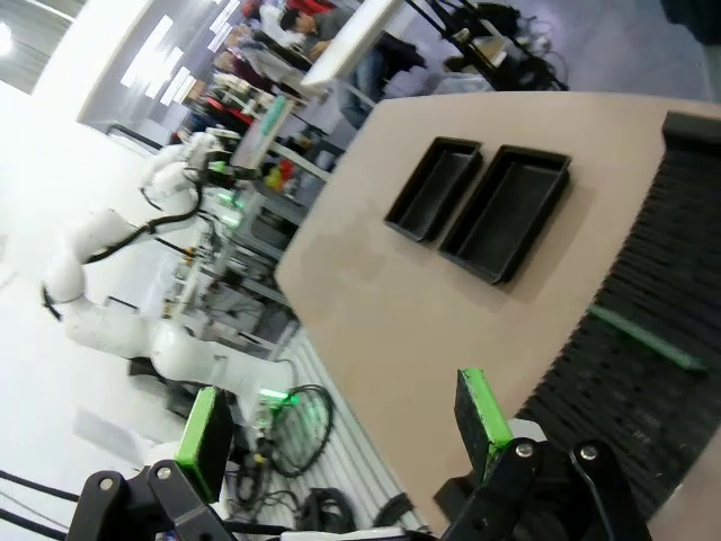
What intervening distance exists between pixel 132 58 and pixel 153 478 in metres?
4.77

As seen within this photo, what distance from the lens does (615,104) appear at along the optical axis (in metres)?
0.45

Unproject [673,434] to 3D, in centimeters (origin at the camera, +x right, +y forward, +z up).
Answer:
(25.6, 24.8, -12.8)

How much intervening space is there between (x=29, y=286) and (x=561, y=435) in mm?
4413

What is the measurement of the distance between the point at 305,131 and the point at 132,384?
3046mm

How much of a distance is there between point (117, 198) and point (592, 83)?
3.93m

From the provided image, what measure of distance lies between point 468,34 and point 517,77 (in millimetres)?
385

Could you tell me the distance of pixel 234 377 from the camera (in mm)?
986

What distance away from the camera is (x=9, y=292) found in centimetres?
279.1

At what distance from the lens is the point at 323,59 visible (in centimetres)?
205.5

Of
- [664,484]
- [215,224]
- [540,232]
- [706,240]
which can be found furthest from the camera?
[215,224]

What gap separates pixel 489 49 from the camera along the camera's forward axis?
194.4 cm

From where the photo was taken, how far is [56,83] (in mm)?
2747

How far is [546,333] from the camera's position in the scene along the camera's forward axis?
41.9 centimetres

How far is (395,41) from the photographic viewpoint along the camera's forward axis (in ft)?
8.31

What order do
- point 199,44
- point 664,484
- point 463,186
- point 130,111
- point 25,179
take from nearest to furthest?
point 664,484 < point 463,186 < point 25,179 < point 130,111 < point 199,44

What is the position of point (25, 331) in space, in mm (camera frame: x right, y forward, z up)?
(-2882, 2636, -459)

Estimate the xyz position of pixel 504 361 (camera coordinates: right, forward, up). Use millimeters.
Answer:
(166, 450, -96)

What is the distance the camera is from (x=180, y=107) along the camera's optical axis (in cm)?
542.6

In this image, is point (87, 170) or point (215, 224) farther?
point (87, 170)

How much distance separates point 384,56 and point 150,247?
2094mm

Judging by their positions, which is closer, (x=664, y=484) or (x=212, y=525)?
(x=212, y=525)

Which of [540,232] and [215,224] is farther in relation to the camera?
[215,224]
